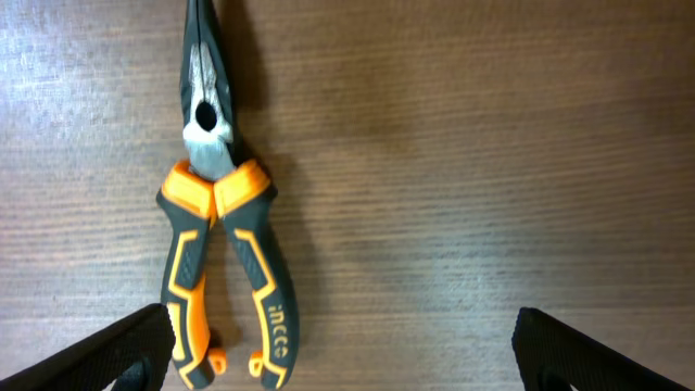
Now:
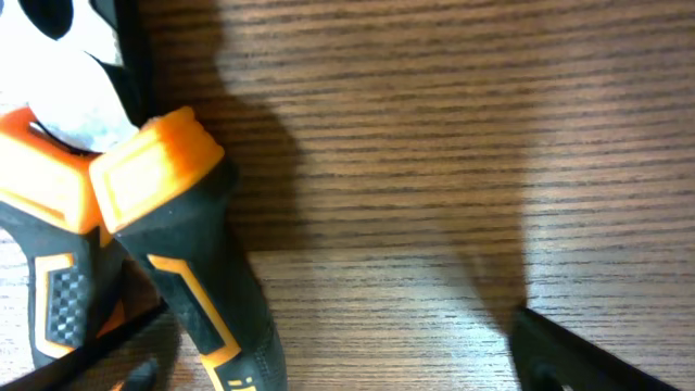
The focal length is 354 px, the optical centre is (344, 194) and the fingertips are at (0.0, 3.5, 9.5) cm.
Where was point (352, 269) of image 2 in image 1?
[337, 250]
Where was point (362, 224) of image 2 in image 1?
[342, 221]
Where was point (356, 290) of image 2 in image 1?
[340, 264]
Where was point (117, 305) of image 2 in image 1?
[205, 270]
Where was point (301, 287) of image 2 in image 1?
[307, 263]
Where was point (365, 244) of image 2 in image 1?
[344, 234]
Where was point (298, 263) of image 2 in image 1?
[306, 247]
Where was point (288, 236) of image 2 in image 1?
[301, 229]
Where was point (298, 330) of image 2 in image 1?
[305, 293]
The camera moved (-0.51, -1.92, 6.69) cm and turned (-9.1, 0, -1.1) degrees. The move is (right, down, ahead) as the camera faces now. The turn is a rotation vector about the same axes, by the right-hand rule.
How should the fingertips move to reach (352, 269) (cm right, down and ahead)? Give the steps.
Same point in image 1: (337, 250)
Lens distortion: small
With the camera's turn undone = (337, 250) rotated by (9.1, 0, 1.1) degrees = (337, 193)
Parallax in y = 193 - 269 = -76 px
Pixels from centre = 193 - 194 = -1 px
Depth = (focal length * move down - pixels from centre * move ahead) / parallax = (354 * (-1.92) - (-1) * 6.69) / (-76) = (-679.68 - (-6.69)) / (-76) = -672.99 / (-76) = 8.9 cm
Right of the camera = (x - centre x) * depth / focal length = (352 - 344) * 8.9 / 354 = 0.2 cm
Down from the camera = (y - centre y) * depth / focal length = (269 - 194) * 8.9 / 354 = 1.9 cm
From the fingertips = (right, down, depth) - fingertips = (0.2, 1.9, 8.9) - (0.0, 3.5, 9.5) = (0.2, -1.6, -0.6) cm
Between the fingers? maybe
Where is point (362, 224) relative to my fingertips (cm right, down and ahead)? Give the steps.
Same point in image 1: (342, 221)
Lens distortion: small
With the camera's turn undone = (342, 221) rotated by (9.1, 0, 1.1) degrees = (342, 165)
Parallax in y = 165 - 224 = -59 px
Pixels from centre = 165 - 194 = -29 px
Depth = (focal length * move down - pixels from centre * move ahead) / parallax = (354 * (-1.92) - (-29) * 6.69) / (-59) = (-679.68 - (-194.01)) / (-59) = -485.67 / (-59) = 8.2 cm
Right of the camera = (x - centre x) * depth / focal length = (362 - 344) * 8.2 / 354 = 0.4 cm
Down from the camera = (y - centre y) * depth / focal length = (224 - 194) * 8.2 / 354 = 0.7 cm
From the fingertips = (right, down, depth) - fingertips = (0.4, 0.7, 8.2) - (0.0, 3.5, 9.5) = (0.4, -2.8, -1.3) cm
Between the fingers? no
